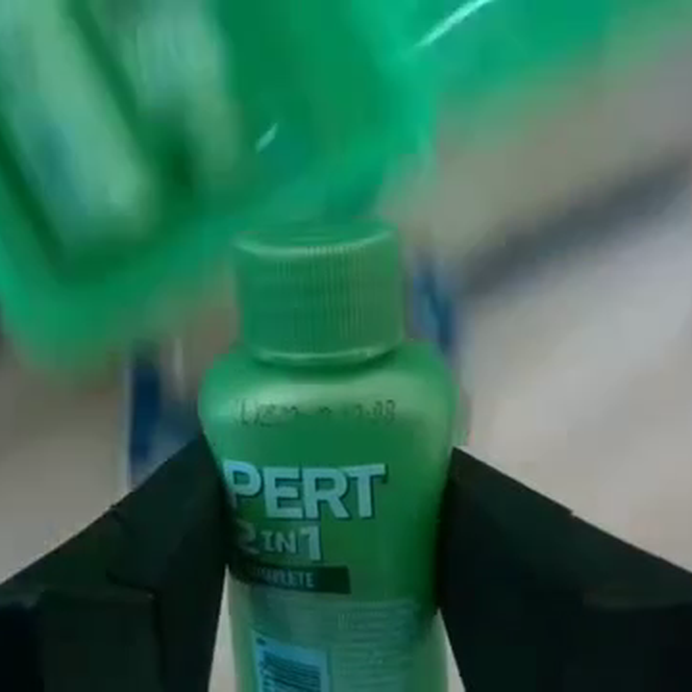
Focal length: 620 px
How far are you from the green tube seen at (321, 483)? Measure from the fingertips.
2.8 cm

